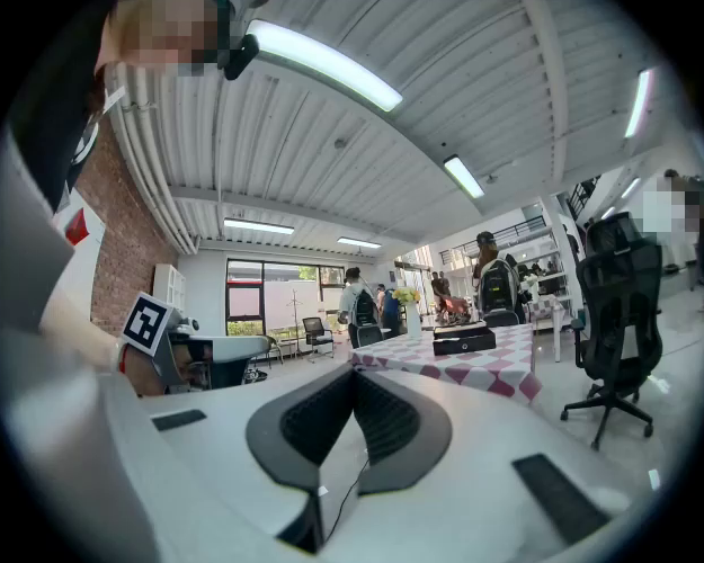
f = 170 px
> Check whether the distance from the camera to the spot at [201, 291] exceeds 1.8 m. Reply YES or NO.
YES
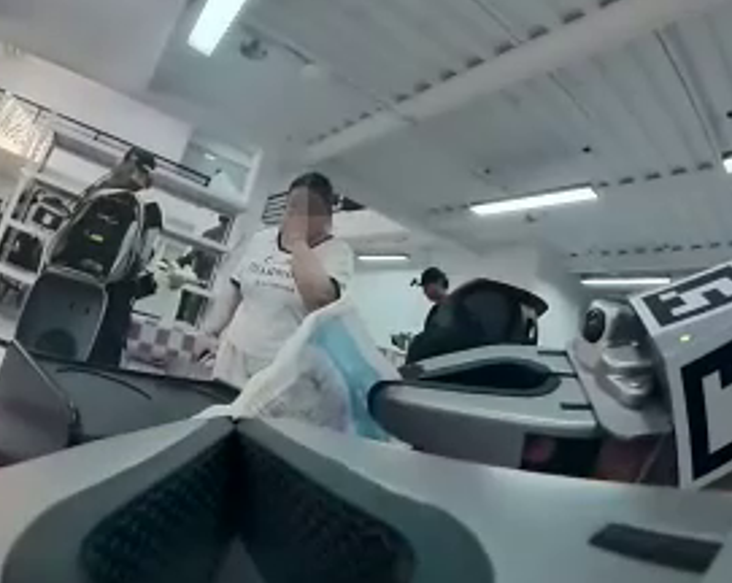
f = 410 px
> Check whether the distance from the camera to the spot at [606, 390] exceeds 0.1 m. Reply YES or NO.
YES
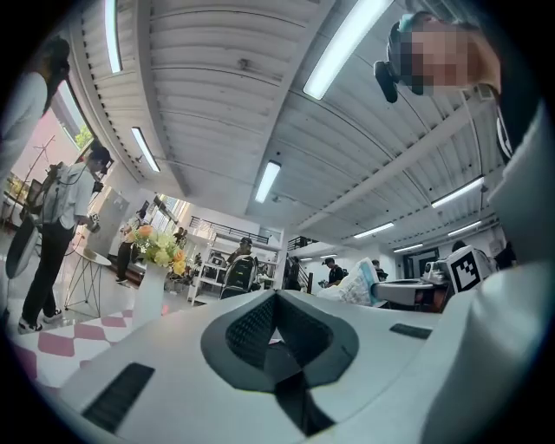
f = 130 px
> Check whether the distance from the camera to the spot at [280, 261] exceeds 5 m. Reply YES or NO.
NO
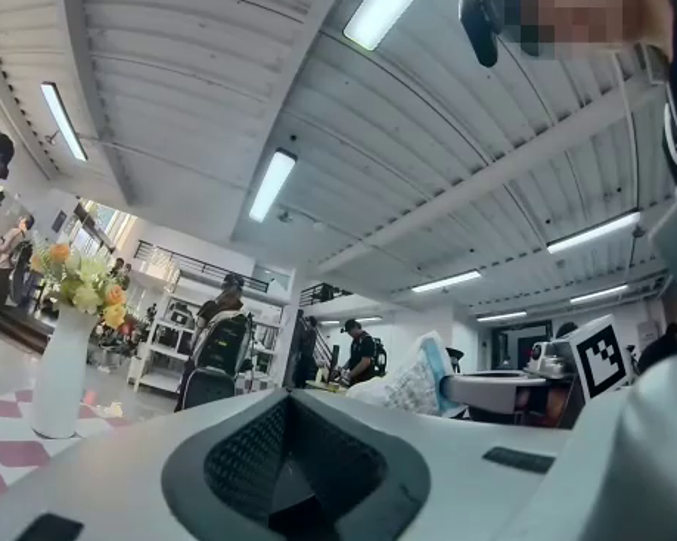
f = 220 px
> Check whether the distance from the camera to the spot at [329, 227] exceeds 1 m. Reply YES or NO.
YES
